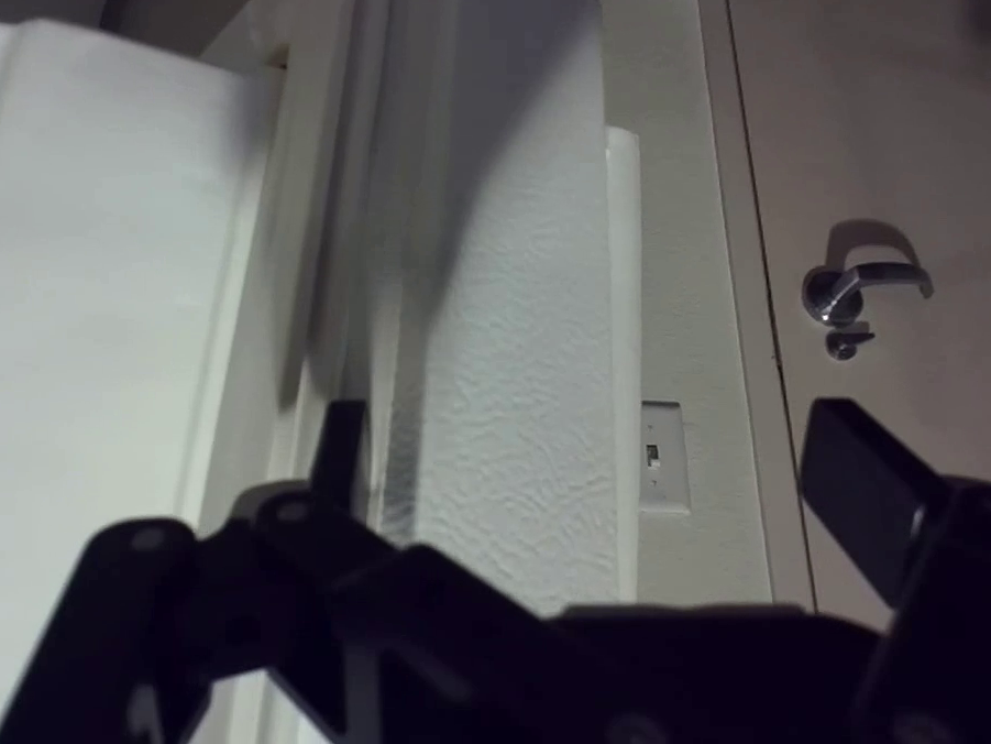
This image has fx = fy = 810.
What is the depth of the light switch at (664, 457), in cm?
89.2
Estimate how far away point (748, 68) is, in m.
1.14
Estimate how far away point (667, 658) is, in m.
0.09
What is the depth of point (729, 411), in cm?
90.3
